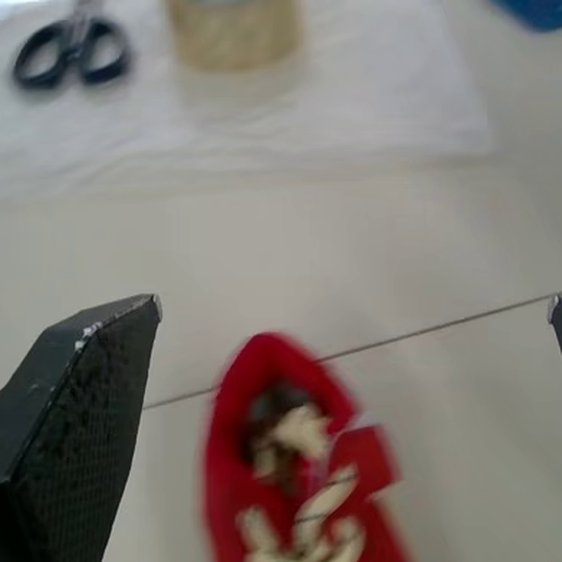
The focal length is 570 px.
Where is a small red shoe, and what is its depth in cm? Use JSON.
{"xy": [305, 545], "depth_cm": 16.5}
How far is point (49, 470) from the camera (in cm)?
6.1
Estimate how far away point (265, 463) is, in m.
0.19
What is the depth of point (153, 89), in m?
0.38
